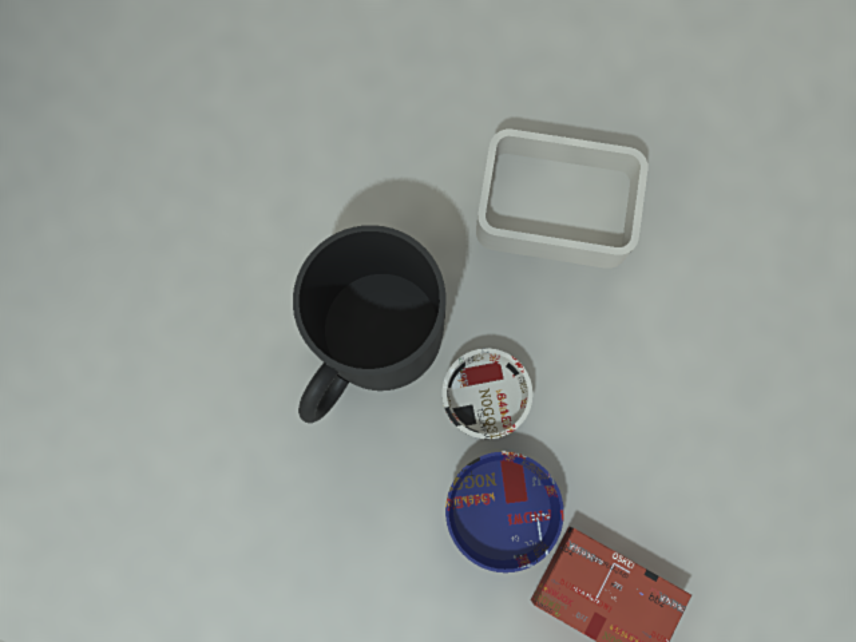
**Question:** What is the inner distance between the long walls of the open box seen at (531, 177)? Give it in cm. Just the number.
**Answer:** 6.0

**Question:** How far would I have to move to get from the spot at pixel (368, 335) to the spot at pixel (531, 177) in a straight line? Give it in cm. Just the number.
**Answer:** 14.8

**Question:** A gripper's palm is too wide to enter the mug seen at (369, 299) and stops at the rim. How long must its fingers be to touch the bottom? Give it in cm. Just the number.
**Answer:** 9.2

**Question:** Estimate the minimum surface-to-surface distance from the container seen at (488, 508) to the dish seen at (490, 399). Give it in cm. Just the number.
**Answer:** 0.8

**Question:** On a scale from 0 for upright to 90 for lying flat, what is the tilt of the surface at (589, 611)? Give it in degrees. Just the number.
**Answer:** 90

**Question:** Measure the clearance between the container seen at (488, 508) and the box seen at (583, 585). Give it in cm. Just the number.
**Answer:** 0.7

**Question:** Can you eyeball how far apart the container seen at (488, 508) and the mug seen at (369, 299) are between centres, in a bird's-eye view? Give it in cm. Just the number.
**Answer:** 13.4

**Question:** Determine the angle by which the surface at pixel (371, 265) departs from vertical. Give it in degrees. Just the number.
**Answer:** 1

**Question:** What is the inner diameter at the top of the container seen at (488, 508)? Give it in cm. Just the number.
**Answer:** 6.5

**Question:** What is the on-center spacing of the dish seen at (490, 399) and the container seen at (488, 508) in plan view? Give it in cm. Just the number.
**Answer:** 6.9

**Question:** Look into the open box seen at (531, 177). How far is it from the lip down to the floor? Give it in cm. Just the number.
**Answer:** 2.9

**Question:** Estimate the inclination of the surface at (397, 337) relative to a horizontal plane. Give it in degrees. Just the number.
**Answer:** 0

